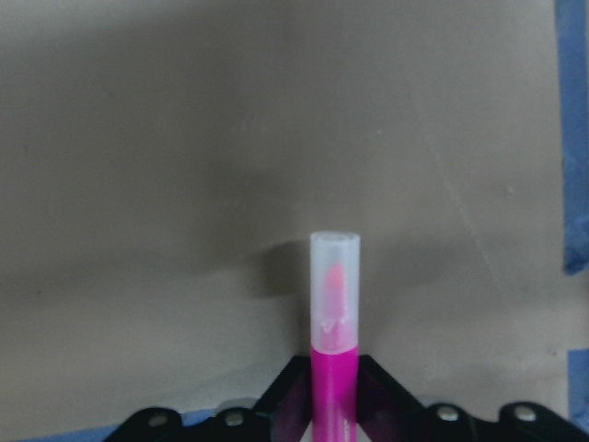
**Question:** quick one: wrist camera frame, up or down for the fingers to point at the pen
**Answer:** The gripper should go up.

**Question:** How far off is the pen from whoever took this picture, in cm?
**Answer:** It's about 13.6 cm away.

